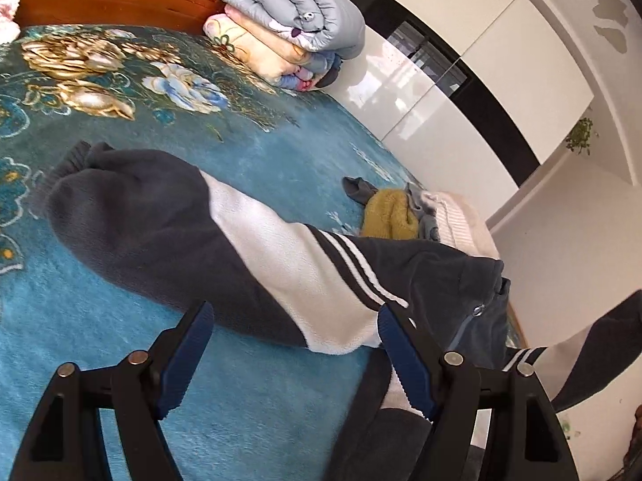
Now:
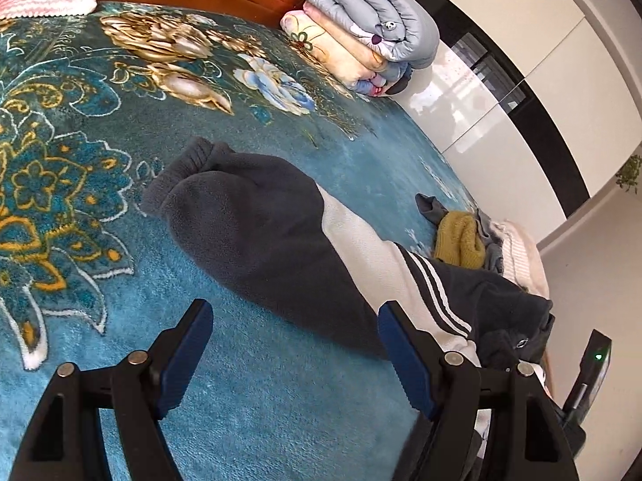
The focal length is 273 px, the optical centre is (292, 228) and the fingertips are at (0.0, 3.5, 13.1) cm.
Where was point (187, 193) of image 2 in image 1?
[62, 191]
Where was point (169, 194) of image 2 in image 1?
[48, 194]
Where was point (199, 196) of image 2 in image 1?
[73, 193]
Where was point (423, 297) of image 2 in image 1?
[342, 276]
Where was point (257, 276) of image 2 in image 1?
[129, 265]
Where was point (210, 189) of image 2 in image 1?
[83, 185]
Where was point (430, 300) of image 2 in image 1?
[352, 278]
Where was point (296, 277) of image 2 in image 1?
[173, 263]
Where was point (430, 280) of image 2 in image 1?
[350, 257]
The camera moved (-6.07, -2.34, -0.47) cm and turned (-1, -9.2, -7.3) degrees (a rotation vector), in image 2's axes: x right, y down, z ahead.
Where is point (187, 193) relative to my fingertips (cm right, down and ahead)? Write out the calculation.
In image 1: (62, 191)
Lens distortion: too large to triangulate
Depth: about 15.8 cm
Right of the camera: about -6.4 cm
Down from the camera: about -2.2 cm
Offset = (right, down, depth) - fingertips = (-6.4, -2.2, 15.8) - (0.0, 3.5, 13.1) = (-6.4, -5.7, 2.7) cm
Between the fingers? no
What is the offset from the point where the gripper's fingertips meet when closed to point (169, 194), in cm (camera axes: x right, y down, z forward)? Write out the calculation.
In image 1: (48, 194)
Lens distortion: too large to triangulate
Depth: about 15.3 cm
Right of the camera: about -7.4 cm
Down from the camera: about -2.0 cm
Offset = (right, down, depth) - fingertips = (-7.4, -2.0, 15.3) - (0.0, 3.5, 13.1) = (-7.4, -5.5, 2.2) cm
Between the fingers? no
